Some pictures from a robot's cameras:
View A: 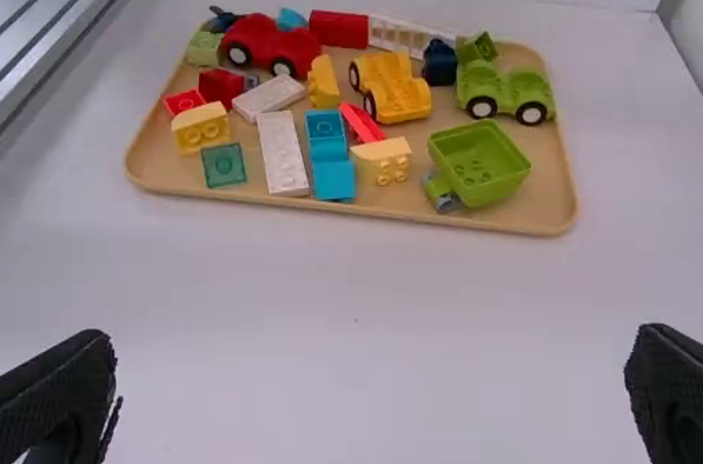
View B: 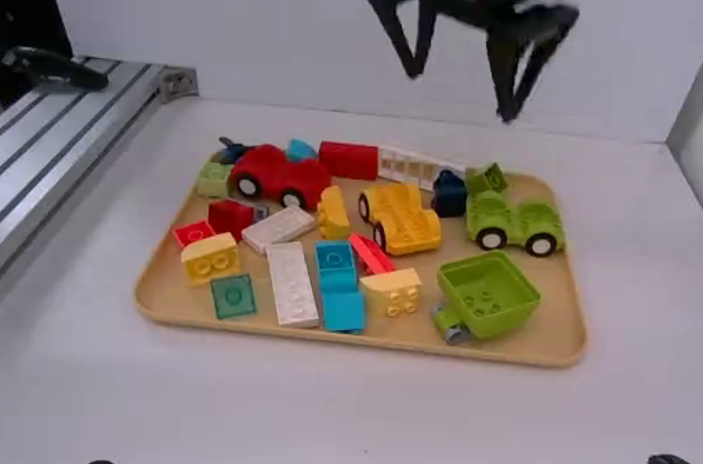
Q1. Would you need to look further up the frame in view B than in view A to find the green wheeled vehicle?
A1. no

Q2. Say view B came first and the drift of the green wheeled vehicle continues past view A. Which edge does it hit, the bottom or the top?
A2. the top

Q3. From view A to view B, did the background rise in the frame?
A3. no

